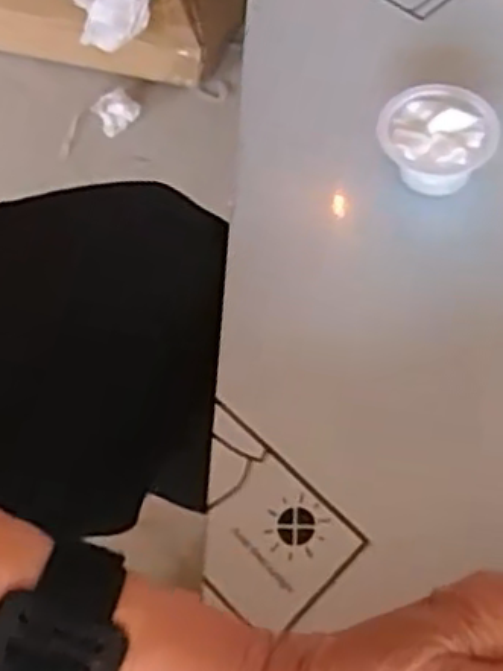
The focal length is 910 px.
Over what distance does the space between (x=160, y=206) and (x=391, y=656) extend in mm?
241

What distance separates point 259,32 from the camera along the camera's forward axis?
0.49m

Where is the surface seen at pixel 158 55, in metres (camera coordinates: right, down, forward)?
(-0.110, -0.332, 1.062)

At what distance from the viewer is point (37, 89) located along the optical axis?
3.736 ft

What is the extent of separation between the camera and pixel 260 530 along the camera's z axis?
34.8 cm

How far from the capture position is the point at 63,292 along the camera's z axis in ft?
1.49

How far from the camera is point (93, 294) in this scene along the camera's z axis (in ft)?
1.49

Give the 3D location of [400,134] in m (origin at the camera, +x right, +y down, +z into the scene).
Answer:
(0.067, -0.090, 0.396)

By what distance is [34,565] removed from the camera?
263 millimetres

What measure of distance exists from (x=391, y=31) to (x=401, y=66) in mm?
25

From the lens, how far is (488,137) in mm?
391

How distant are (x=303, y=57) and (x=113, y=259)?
151 mm

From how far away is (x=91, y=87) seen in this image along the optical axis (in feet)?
3.64

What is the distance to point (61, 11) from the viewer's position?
3.528 feet

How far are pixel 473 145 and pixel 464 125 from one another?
0.40 inches

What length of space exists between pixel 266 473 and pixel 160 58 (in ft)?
2.66

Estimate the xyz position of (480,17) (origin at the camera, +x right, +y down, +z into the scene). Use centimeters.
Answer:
(12.2, -17.1, 45.9)
